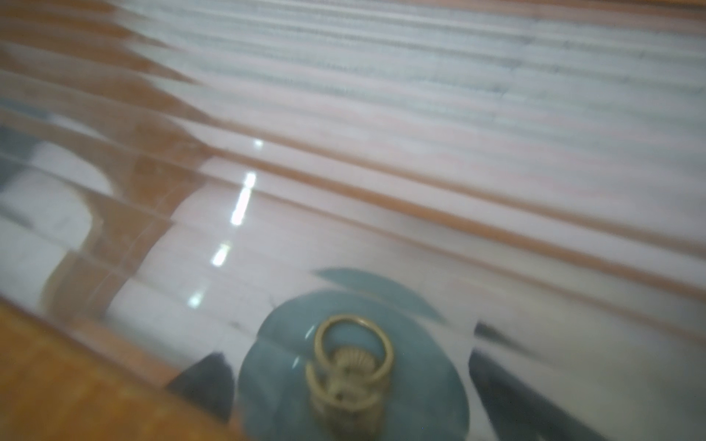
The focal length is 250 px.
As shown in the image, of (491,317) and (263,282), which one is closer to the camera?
(491,317)

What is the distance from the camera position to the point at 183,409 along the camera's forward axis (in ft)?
0.231

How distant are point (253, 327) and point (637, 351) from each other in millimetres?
251

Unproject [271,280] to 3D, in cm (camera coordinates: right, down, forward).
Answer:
(-6.0, 4.7, 19.2)

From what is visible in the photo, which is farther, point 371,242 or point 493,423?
point 371,242

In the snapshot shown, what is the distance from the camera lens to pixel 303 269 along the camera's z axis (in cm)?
19.4

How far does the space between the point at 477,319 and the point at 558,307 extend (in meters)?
0.056

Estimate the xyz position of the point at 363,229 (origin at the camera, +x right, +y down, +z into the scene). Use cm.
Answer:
(1.1, 1.1, 20.6)

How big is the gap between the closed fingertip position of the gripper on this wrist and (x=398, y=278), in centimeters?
9.9

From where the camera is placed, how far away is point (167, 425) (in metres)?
0.065

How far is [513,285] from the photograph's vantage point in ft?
0.585

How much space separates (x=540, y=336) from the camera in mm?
163

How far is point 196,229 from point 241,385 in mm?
154

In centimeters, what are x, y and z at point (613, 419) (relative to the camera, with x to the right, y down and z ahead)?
(15.2, 11.0, 14.2)

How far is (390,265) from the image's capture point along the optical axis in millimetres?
191

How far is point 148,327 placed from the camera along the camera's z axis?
0.181m

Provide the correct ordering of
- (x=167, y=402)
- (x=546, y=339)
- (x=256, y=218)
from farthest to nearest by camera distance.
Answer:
1. (x=256, y=218)
2. (x=546, y=339)
3. (x=167, y=402)

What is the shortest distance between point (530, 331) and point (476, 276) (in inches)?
1.74

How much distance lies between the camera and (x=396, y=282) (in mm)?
186

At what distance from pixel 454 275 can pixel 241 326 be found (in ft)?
0.525

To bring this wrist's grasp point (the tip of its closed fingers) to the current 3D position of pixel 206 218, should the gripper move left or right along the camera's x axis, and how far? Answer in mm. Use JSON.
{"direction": "left", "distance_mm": 128}

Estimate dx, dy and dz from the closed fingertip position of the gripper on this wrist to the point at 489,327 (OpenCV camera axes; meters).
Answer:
(0.094, 0.021, 0.072)

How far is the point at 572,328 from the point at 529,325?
2.7cm

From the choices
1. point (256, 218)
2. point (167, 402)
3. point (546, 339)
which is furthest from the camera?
point (256, 218)

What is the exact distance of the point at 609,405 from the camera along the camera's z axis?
0.477 ft

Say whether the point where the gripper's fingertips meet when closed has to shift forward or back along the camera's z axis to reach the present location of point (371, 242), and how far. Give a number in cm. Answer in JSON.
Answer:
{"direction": "forward", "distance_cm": 10.5}

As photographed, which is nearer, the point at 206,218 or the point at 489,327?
the point at 489,327
